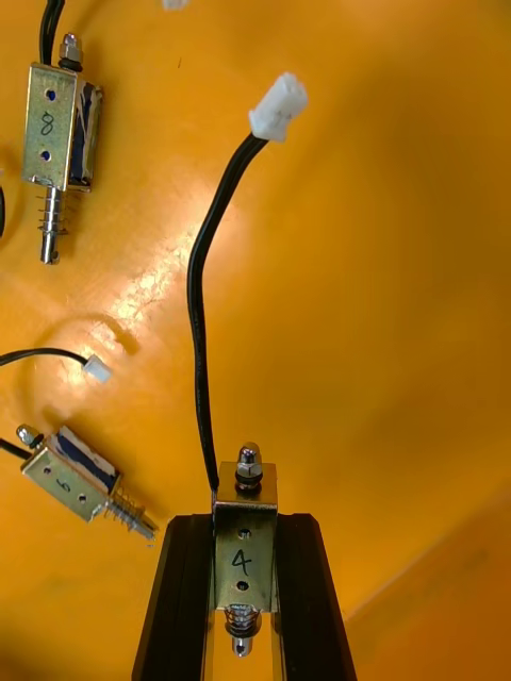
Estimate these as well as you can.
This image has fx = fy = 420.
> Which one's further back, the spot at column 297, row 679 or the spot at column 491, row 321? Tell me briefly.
The spot at column 491, row 321 lies farther out.
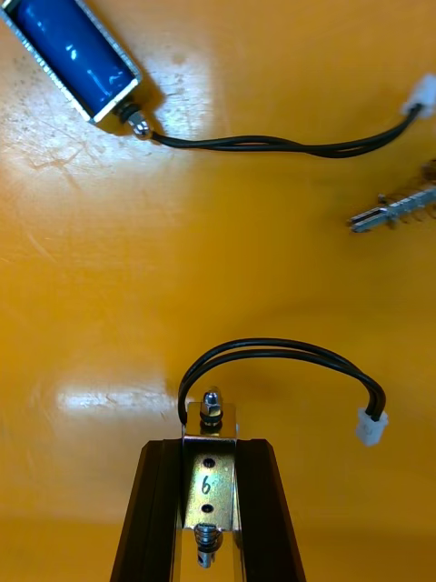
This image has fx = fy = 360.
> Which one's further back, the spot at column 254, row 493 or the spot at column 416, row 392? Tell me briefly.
The spot at column 416, row 392 lies farther out.
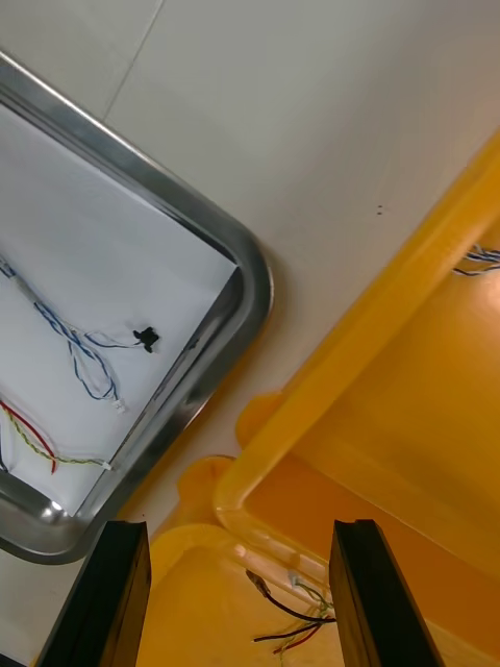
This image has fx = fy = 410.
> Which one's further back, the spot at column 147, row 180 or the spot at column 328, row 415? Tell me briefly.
The spot at column 328, row 415 lies farther out.
